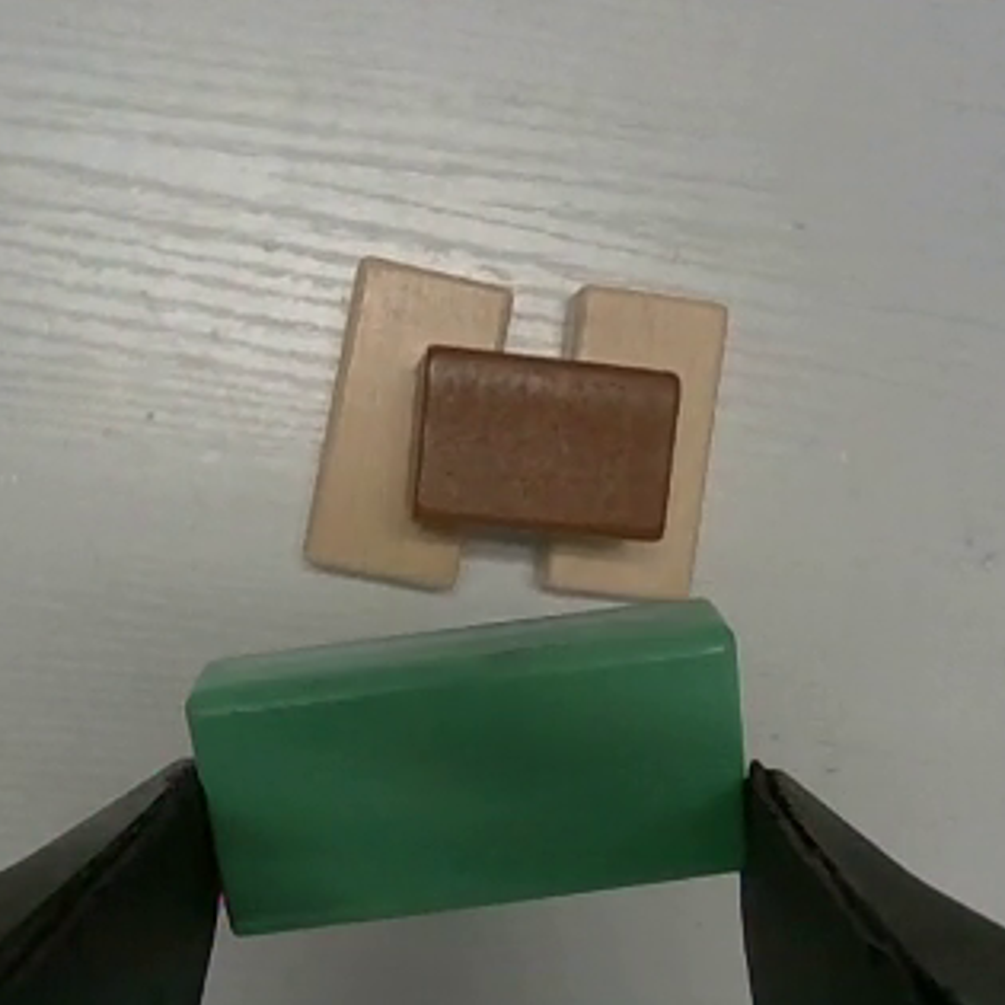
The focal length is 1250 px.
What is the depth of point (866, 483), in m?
0.269
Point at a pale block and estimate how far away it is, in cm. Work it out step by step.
Location: (403, 307)
Edges: (377, 575), (436, 275)
Span in pixels = sqrt((436 - 377)^2 + (575 - 275)^2) = 306 px
Real span: about 5.8 cm
Depth = focal length * real span / span in pixels = 1250 * 5.8 / 306 = 23.7 cm
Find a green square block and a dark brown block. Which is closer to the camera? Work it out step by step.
Green square block: pixel (483, 767), depth: about 13.7 cm
Dark brown block: pixel (540, 448), depth: about 21.9 cm
Compare the depths: 13.7 < 21.9
Closer to the camera: green square block
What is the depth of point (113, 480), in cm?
24.7
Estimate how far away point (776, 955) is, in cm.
12.6
